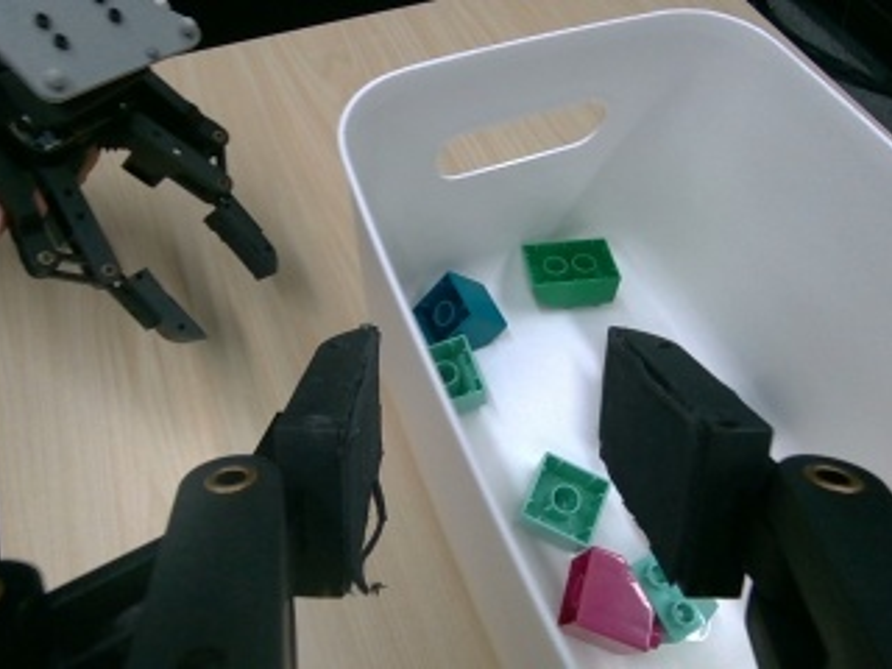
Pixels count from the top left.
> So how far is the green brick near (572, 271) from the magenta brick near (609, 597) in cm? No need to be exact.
Approx. 16 centimeters.
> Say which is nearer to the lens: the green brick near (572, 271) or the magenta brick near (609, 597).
The magenta brick.
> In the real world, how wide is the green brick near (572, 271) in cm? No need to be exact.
Approx. 5 centimeters.
